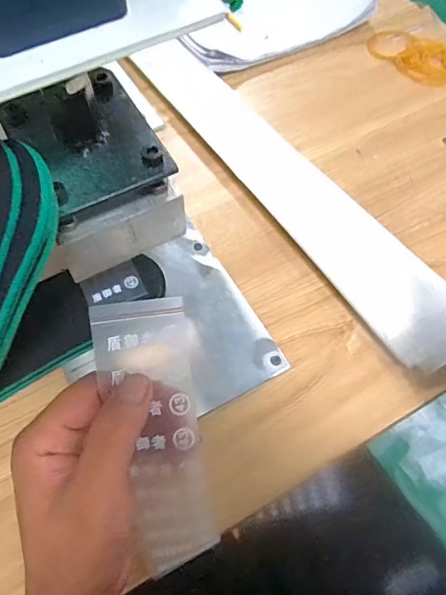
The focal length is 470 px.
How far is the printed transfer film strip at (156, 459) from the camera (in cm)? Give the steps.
Edge pixels: (136, 302), (175, 569)
True size ≈ 12.8 cm
Size in pixels = √((175 - 136)² + (569 - 302)²) = 270 px
Depth = focal length · true size / size in pixels = 470 · 12.8 / 270 = 22.3 cm
